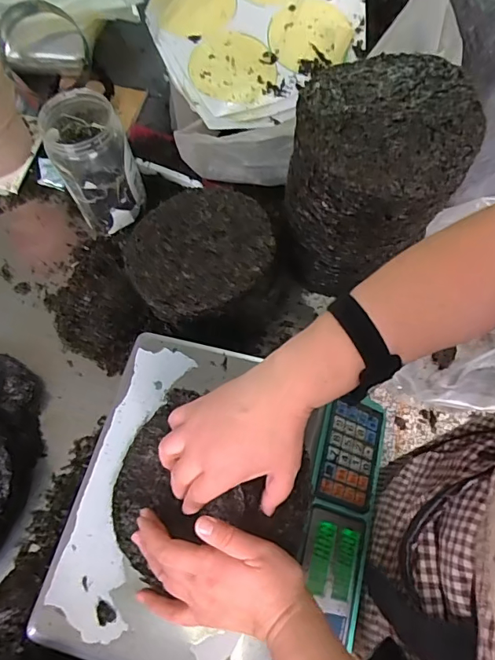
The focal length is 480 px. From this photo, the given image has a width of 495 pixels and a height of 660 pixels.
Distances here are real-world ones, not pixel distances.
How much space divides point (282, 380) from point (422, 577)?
182 mm

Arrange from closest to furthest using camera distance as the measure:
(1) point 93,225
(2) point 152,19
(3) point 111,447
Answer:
(3) point 111,447 < (1) point 93,225 < (2) point 152,19

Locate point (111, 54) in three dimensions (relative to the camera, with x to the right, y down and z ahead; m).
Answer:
(-0.341, -0.692, 1.197)

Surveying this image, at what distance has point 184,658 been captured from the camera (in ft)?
1.430

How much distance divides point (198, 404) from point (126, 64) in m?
1.060

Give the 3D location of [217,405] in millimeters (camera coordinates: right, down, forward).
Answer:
(-26, 66, 413)

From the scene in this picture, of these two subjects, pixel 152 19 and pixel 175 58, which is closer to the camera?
pixel 175 58

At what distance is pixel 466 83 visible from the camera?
1.792ft

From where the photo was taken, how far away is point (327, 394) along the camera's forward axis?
387 millimetres

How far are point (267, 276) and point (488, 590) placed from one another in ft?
1.475

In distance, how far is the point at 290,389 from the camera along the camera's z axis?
381mm

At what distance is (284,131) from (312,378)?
0.461 meters

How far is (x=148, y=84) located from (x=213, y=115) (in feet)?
1.385

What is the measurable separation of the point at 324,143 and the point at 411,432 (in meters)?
0.987

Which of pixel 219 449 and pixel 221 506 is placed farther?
pixel 221 506

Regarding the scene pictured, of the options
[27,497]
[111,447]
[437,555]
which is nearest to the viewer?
[437,555]

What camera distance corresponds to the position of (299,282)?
31.06 inches

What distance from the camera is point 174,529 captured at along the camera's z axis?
45.7 cm

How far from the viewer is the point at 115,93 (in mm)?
1030

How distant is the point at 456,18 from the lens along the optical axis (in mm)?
880

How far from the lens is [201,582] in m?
0.408

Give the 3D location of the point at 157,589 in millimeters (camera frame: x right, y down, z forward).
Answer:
(-85, 244, 448)

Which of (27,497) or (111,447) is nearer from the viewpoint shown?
(111,447)
